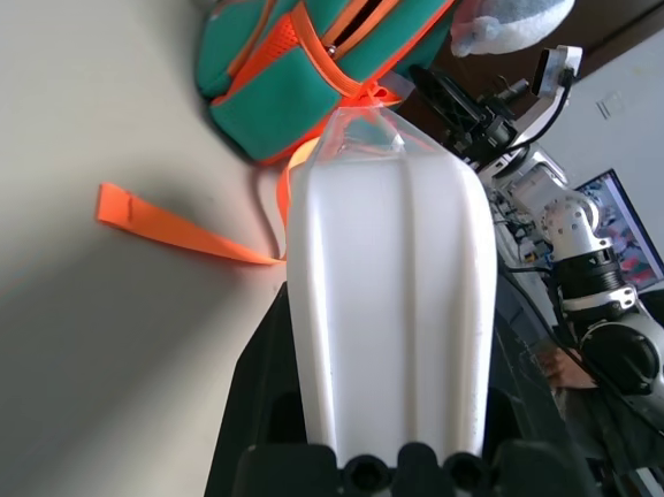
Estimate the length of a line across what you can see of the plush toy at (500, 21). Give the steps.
True size ~ 8.3 cm
Edge pixels: (453, 21), (562, 21)
Apparent size = 562 - 453 = 109 px
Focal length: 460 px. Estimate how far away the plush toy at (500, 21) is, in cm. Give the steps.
Distance from the camera = focal length * true size / apparent size = 460 * 8.3 / 109 = 35.0 cm
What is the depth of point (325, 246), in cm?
6.4
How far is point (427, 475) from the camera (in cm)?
6.1
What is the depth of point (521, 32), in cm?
33.2
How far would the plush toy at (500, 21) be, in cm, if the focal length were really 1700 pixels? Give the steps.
Distance from the camera = focal length * true size / apparent size = 1700 * 8.3 / 109 = 129.4 cm
